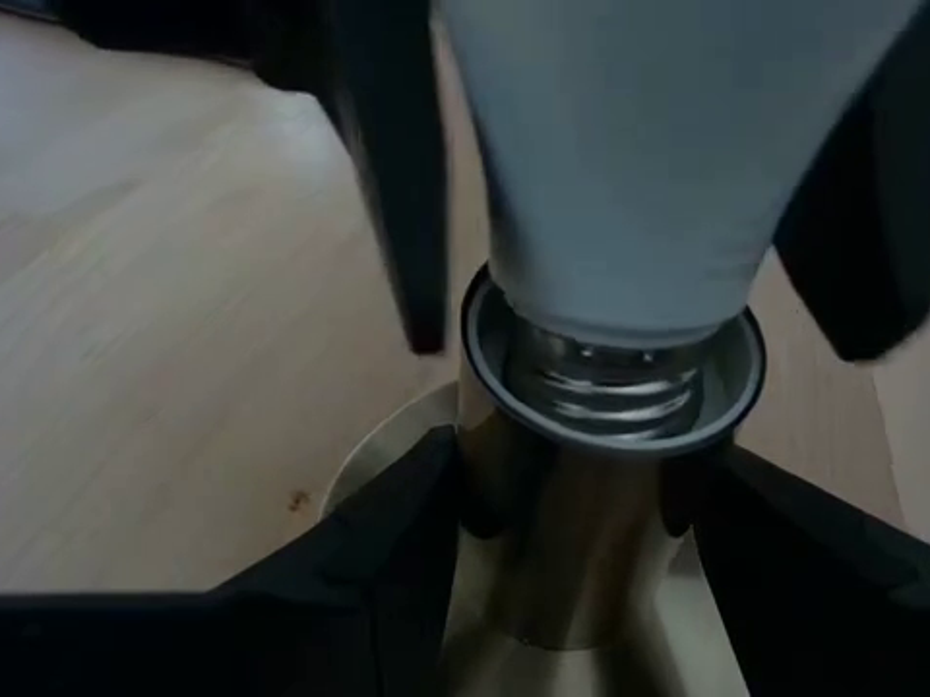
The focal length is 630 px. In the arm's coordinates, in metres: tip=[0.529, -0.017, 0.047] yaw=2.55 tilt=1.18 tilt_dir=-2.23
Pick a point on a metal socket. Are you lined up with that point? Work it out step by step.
Metal socket: pixel (601, 483)
Spot straight below the gripper: (535, 581)
Offset right in the picture ≈ -0.003 m
Offset up in the picture ≈ -0.020 m (measured in the arm's xy plane; from this camera angle, the point appears above the landing spot)
Picture right, in the arm's axes = (cos(yaw), sin(yaw)) = (cos(2.55), sin(2.55)) = (-0.830, 0.558)
Picture up, in the arm's axes = (-sin(yaw), cos(yaw)) = (-0.558, -0.830)
Move = offset right · picture right + offset up · picture up = -0.003 · (-0.830, 0.558) + (-0.020) · (-0.558, -0.830) = (0.014, 0.015) m
Goal = tip + move = (0.529, -0.017) + (0.014, 0.015) = (0.543, -0.002) m
Length of the move = √(0.014² + 0.015²) = 0.021 m
Lined up (within 0.02 m)? 0.021 ≥ 0.02, so no
